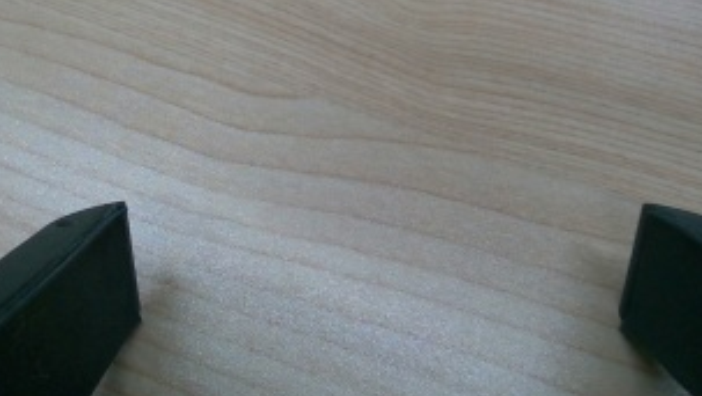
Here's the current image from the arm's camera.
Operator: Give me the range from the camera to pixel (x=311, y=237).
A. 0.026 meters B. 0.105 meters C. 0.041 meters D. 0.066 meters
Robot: B
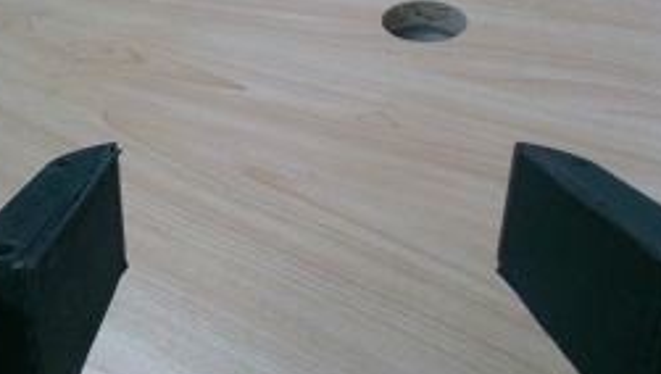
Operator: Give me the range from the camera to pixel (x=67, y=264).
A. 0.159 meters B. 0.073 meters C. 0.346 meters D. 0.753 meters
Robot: B
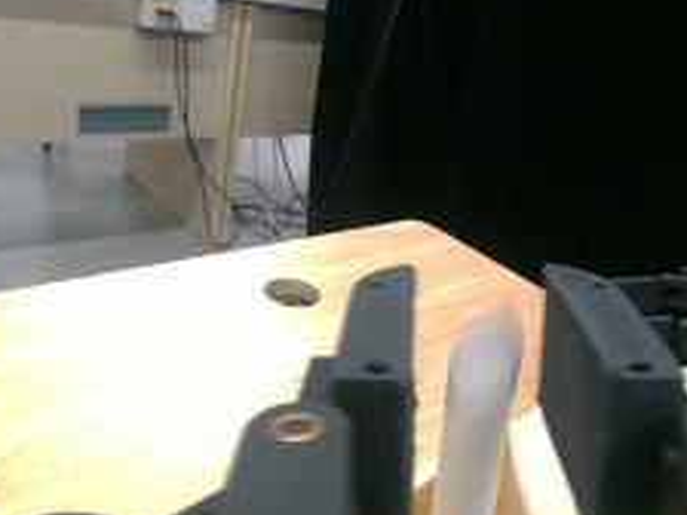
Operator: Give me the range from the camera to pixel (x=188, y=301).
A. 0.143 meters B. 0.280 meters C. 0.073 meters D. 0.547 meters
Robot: D
